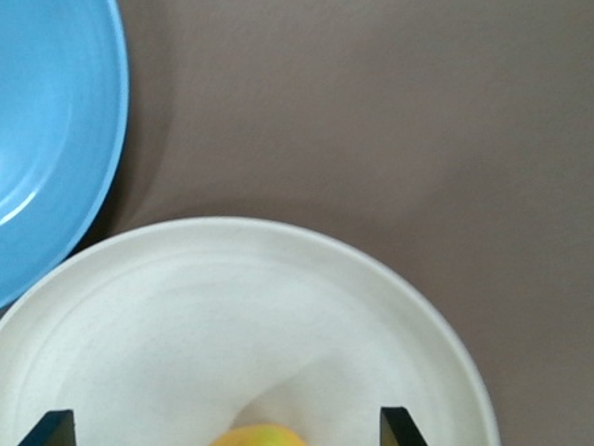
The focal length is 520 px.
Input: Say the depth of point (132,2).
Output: 0.213 m.
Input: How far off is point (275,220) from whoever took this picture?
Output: 0.229 m.
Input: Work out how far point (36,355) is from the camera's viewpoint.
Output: 0.216 m.
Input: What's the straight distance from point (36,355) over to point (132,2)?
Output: 0.157 m.
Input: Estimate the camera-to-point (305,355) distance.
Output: 0.233 m.
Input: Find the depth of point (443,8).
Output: 0.223 m.
